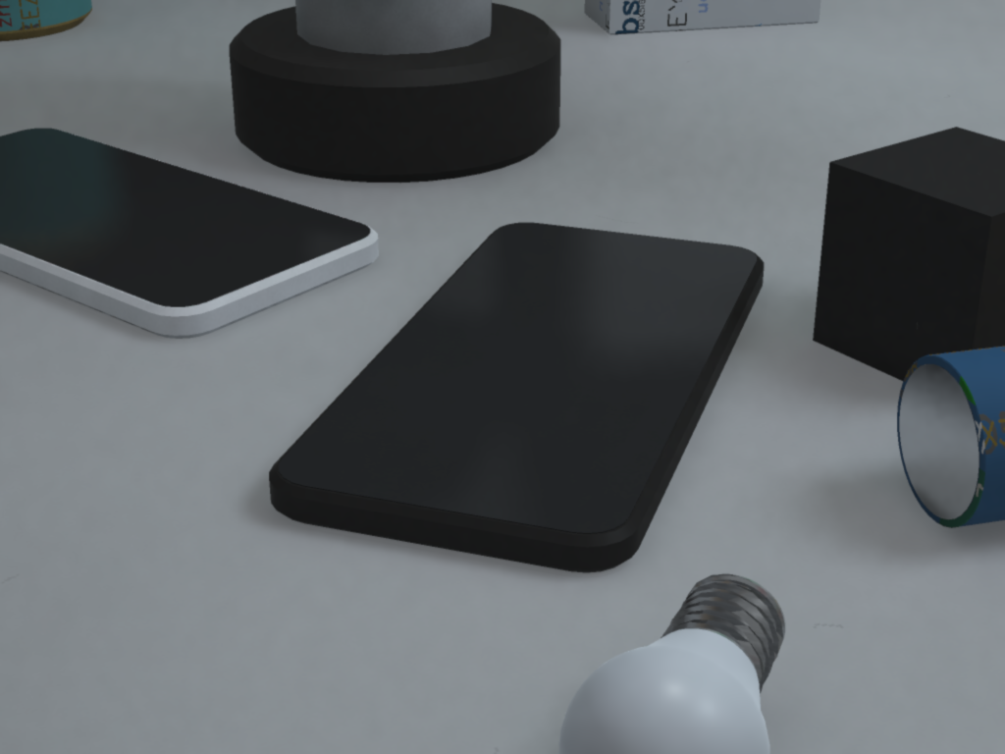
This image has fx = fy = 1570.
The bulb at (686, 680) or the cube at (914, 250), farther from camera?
cube
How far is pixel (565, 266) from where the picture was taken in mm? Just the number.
399
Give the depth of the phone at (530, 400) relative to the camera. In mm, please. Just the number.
332
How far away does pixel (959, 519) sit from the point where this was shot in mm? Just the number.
293
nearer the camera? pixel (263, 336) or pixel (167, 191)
pixel (263, 336)
